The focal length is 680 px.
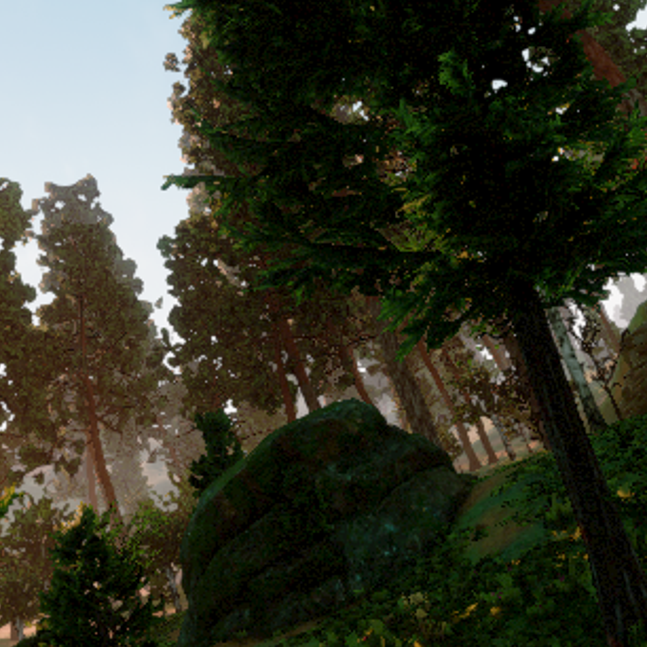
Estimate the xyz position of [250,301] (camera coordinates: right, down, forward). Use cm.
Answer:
(-418, -134, 4028)

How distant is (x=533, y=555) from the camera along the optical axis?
1183 centimetres

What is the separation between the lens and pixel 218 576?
18.1 m

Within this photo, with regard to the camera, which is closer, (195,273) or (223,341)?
(223,341)

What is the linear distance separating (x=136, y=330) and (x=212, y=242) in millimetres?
17774

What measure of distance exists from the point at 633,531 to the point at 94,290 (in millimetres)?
46319

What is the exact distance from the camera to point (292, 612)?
16.9 m

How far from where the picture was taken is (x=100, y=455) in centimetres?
4745

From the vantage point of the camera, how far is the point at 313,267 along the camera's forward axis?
33.7 ft

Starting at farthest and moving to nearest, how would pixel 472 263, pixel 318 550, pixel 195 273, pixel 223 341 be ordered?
1. pixel 195 273
2. pixel 223 341
3. pixel 318 550
4. pixel 472 263

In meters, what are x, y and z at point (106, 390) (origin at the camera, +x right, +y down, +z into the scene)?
(-16.00, 4.93, 51.74)

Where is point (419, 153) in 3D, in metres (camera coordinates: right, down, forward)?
(0.69, -1.20, 4.72)

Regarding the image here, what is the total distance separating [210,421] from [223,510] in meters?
4.65

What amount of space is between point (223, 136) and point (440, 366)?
7143 centimetres

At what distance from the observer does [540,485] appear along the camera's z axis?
1541cm

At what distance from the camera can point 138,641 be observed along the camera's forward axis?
27.7 metres

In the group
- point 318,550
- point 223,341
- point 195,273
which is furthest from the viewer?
point 195,273

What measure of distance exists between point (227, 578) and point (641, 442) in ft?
35.6

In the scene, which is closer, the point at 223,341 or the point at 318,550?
the point at 318,550

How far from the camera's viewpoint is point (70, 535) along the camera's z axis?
430 inches

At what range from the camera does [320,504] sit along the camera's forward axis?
57.4 ft

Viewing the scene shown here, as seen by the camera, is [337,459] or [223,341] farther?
[223,341]

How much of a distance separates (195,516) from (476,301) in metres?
14.3
